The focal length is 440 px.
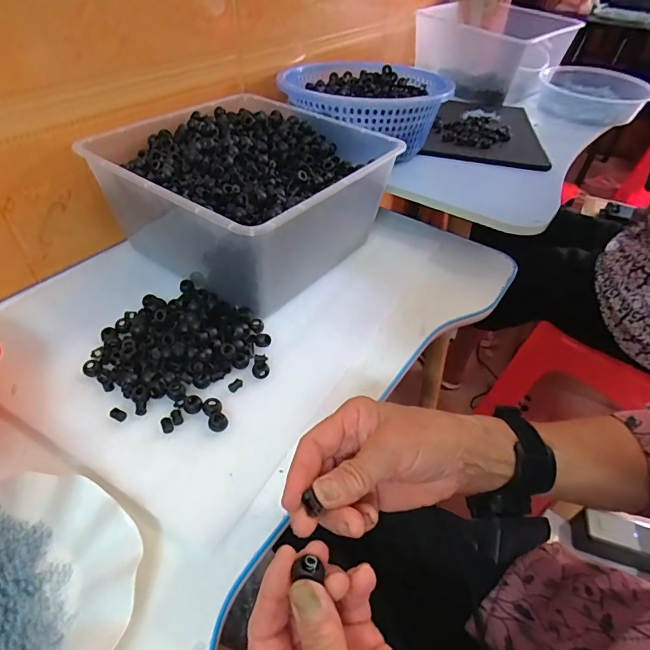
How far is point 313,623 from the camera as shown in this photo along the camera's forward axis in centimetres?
22.7

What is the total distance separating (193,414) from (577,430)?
32.9 cm

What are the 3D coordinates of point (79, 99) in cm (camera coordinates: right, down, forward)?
(-29.4, -27.0, 52.6)

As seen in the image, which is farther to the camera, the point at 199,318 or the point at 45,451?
the point at 199,318

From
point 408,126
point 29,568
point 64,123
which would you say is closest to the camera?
point 29,568

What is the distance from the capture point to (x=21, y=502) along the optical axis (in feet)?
1.131

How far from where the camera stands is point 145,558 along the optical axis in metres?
0.333

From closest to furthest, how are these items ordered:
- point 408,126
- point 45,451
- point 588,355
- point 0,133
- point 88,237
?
point 45,451
point 0,133
point 88,237
point 408,126
point 588,355

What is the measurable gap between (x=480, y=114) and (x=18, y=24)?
0.827 metres

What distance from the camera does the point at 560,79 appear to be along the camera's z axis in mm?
1090

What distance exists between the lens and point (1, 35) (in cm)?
42.8

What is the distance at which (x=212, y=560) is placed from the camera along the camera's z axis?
0.336 m

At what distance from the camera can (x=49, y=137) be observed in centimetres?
51.1

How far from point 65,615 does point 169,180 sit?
419mm

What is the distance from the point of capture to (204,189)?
0.491m

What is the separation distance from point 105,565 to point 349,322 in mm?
342

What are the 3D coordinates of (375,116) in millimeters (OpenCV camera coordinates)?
(73, -304, 641)

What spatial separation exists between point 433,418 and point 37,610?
300 mm

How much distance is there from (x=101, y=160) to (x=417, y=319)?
1.355 feet

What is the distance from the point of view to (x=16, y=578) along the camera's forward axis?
308 mm

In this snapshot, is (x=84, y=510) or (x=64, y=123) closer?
(x=84, y=510)

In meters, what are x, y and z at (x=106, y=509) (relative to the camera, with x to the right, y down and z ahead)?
(-0.170, 0.144, 0.343)

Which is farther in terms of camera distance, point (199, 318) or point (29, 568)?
point (199, 318)
